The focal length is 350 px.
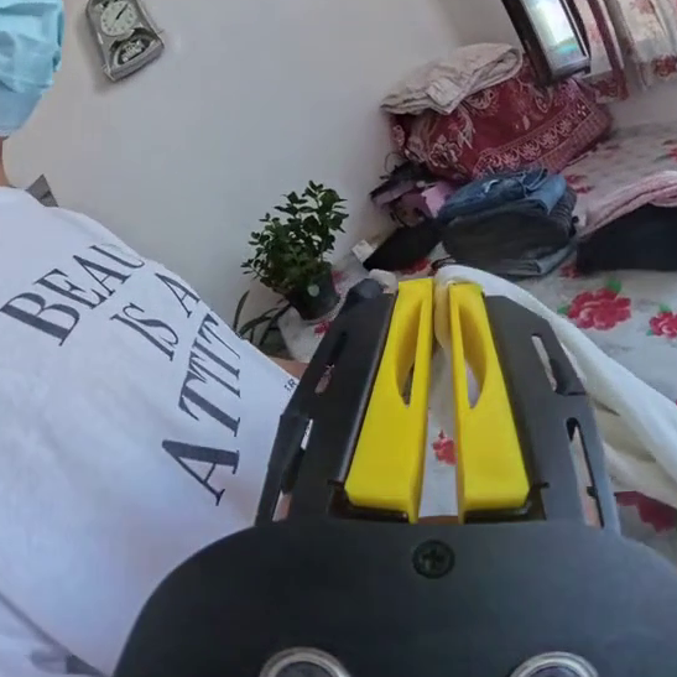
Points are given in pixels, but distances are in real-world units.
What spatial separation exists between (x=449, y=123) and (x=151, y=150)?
1.43m

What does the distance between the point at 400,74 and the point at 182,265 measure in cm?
153.8

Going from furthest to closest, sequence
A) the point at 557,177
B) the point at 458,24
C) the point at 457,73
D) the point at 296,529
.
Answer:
the point at 458,24 → the point at 457,73 → the point at 557,177 → the point at 296,529

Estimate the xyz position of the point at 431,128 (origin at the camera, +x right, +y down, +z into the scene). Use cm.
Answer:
(39.3, -96.1, 135.8)

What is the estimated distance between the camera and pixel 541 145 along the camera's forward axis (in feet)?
4.32

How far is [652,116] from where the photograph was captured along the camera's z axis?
104.3cm

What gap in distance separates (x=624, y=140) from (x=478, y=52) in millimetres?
911

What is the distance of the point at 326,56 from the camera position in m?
1.43

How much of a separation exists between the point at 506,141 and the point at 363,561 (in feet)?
5.70

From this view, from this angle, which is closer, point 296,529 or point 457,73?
point 296,529

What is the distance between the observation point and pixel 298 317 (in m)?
1.59

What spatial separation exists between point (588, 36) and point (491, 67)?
2.172 ft

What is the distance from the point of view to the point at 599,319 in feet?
2.00

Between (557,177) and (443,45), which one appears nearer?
(557,177)

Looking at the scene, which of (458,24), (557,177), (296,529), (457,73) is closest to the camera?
(296,529)

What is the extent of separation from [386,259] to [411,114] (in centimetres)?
79.6

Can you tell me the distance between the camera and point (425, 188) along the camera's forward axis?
1453 millimetres

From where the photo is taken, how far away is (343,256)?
184.7 cm

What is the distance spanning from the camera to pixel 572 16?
1.04 meters

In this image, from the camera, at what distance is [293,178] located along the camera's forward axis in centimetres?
165.3

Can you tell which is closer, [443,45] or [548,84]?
[548,84]

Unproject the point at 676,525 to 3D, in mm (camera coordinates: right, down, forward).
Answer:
(404, 266, 269)

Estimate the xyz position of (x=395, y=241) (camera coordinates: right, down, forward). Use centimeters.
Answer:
(25.1, -43.5, 151.4)
